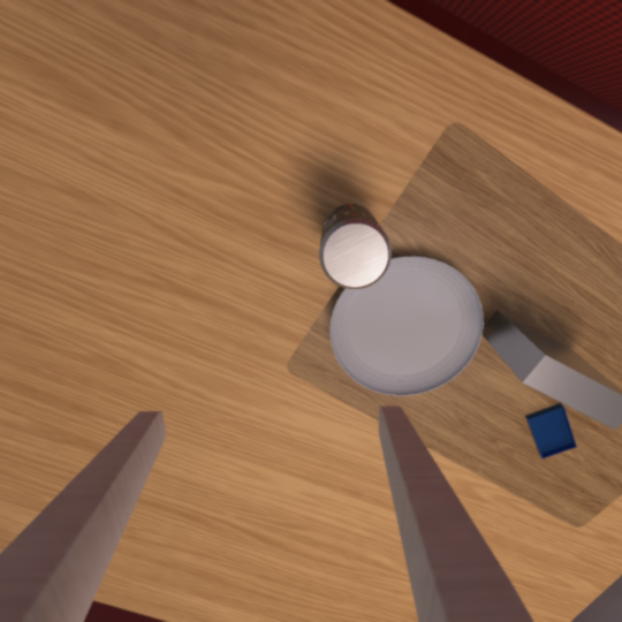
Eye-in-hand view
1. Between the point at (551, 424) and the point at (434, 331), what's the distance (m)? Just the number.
0.23
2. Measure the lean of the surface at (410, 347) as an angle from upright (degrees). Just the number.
90
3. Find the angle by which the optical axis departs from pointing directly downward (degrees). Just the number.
22
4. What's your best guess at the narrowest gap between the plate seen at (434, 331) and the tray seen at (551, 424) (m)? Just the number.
0.14
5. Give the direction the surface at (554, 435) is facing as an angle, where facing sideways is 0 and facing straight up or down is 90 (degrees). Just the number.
90
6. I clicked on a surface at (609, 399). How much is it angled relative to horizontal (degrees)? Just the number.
0
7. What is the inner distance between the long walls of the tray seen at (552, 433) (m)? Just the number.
0.05
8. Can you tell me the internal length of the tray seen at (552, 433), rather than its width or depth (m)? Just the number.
0.07
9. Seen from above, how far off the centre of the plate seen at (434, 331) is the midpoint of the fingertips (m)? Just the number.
0.17
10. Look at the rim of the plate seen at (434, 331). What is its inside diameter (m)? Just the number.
0.19
